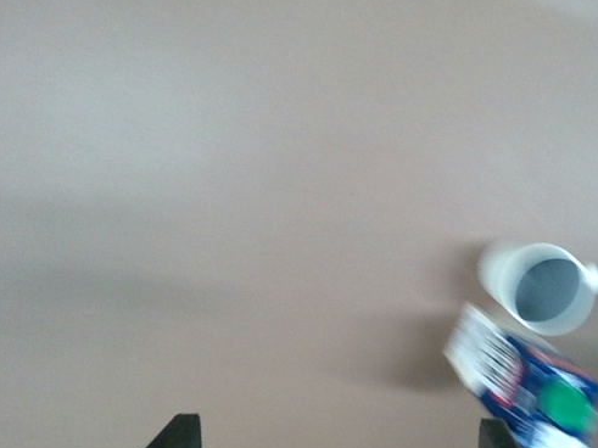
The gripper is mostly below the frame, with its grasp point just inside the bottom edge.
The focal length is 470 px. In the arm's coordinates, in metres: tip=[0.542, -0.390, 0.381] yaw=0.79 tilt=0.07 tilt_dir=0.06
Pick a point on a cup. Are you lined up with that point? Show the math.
Cup: at (538, 281)
Going straight down, the gripper lands at: (344, 275)
Offset right in the image ≈ 0.225 m
Offset up in the image ≈ -0.011 m
Image right, in the arm's axes = (cos(yaw), sin(yaw)) = (cos(0.79), sin(0.79)) = (0.704, 0.710)
Image up, in the arm's axes = (-sin(yaw), cos(yaw)) = (-0.710, 0.704)
Move = offset right × image right + offset up × image up = 0.225 × (0.704, 0.710) + (-0.011) × (-0.710, 0.704) = (0.166, 0.152) m
Target = tip + move = (0.542, -0.390) + (0.166, 0.152) = (0.708, -0.238) m
Length of the move = √(0.166² + 0.152²) = 0.225 m
Lined up (within 0.02 m)? 0.225 ≥ 0.02, so no
